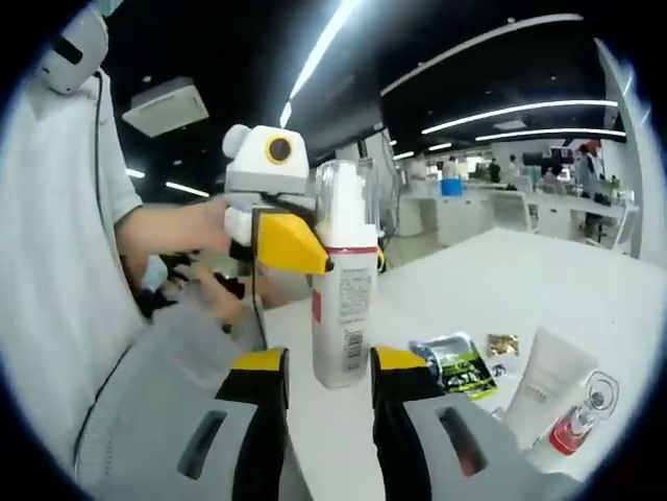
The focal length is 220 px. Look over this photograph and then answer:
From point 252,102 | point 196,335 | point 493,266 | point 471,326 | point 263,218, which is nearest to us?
point 263,218

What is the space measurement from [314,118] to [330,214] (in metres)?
0.831

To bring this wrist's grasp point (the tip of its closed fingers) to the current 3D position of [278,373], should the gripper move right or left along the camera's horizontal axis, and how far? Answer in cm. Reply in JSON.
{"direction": "left", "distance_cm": 3.3}

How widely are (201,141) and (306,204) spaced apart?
4.128 meters

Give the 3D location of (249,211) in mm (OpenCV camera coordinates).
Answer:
(-53, -27, 137)

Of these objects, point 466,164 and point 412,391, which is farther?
point 466,164

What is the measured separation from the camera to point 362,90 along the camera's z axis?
0.479m

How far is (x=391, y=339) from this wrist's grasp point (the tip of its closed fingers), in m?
0.313

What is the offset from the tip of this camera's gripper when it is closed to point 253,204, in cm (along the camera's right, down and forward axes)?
(-6.8, -9.1, 2.7)

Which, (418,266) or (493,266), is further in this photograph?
(418,266)

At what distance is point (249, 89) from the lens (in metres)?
2.160

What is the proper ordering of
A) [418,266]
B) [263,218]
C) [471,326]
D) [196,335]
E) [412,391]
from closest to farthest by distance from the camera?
[412,391], [263,218], [196,335], [471,326], [418,266]

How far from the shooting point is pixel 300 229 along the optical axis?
0.106 m

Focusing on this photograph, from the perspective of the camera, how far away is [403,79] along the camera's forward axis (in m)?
2.541

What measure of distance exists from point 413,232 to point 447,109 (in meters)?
2.768

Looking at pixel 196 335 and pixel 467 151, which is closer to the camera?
pixel 196 335

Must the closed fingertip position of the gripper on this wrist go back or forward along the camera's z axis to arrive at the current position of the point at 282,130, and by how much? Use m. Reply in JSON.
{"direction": "forward", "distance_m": 0.054}

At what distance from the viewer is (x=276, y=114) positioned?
2943 millimetres

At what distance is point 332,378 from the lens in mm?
109

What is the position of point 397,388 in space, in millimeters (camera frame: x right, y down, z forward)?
(26, 52, 70)

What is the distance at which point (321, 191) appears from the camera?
0.345ft

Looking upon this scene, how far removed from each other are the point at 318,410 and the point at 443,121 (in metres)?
5.219

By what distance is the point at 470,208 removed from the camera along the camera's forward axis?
87.21 inches

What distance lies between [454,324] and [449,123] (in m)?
4.955

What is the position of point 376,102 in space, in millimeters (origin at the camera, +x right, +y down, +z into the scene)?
(117, -374, 455)

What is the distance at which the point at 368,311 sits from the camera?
4.18 inches

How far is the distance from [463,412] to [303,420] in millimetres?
288
